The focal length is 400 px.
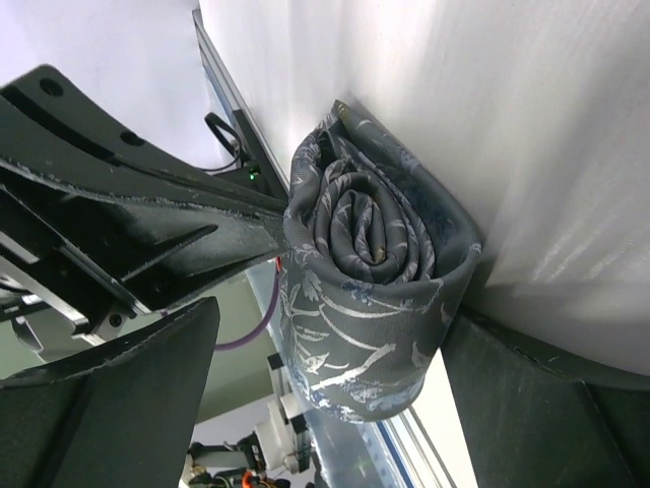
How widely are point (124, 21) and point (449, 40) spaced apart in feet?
1.721

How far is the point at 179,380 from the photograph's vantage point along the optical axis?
0.112 metres

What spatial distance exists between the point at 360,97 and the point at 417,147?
0.046 metres

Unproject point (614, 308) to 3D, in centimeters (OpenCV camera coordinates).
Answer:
(6.8, 1.5, 9.0)

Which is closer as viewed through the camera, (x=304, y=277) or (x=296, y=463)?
(x=304, y=277)

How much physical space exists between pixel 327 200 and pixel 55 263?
0.391 feet

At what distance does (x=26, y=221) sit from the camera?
0.482 ft

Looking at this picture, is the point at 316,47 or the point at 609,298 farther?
the point at 316,47

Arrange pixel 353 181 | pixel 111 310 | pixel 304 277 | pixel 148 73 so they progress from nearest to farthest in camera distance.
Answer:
pixel 304 277 < pixel 353 181 < pixel 111 310 < pixel 148 73

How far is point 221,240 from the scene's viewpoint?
0.565 ft

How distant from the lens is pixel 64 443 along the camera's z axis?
2.63 inches

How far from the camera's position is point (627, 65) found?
7.4cm

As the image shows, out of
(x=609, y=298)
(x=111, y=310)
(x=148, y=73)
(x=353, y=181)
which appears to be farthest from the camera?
(x=148, y=73)

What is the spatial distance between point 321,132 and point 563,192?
96mm

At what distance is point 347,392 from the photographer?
0.413 ft

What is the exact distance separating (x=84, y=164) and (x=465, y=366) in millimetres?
149

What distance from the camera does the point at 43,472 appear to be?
0.064 metres

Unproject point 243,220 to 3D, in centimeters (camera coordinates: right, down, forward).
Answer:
(-3.4, -1.1, 16.3)

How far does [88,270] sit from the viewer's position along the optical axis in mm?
166

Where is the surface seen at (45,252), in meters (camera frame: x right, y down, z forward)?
(-0.110, 0.002, 0.152)

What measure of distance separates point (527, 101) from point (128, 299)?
0.559ft

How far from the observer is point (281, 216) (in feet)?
0.543

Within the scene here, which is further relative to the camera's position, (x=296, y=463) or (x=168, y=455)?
(x=296, y=463)
